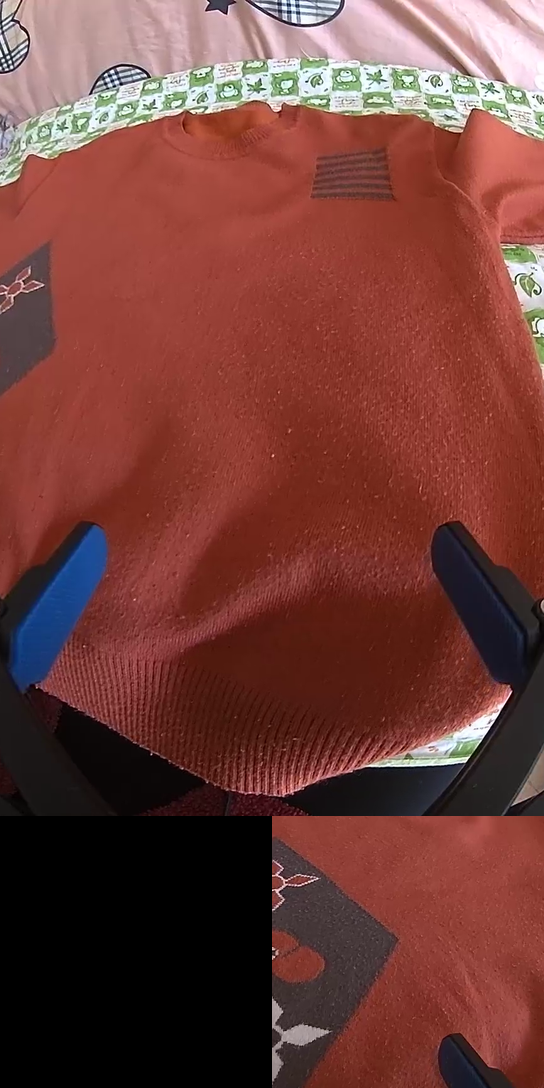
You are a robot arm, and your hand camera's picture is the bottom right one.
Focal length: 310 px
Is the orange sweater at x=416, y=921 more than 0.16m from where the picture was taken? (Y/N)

Y

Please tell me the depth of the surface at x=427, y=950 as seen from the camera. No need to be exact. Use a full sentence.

From the lens, the surface at x=427, y=950 is about 0.23m away.

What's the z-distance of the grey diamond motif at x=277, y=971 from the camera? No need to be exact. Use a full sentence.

The grey diamond motif at x=277, y=971 lies at roughly 0.19m from the camera.

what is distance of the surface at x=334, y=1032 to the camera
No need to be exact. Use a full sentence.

Relative to the camera, the surface at x=334, y=1032 sits at a depth of 0.18m.

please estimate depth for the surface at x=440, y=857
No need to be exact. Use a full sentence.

The image puts the surface at x=440, y=857 at a depth of 0.29m.

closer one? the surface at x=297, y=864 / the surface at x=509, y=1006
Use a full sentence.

For the surface at x=297, y=864 versus the surface at x=509, y=1006, closer to the camera is the surface at x=509, y=1006.

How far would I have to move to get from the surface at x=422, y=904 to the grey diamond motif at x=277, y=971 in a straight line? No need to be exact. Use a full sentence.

Between the surface at x=422, y=904 and the grey diamond motif at x=277, y=971, the distance is 0.13m.

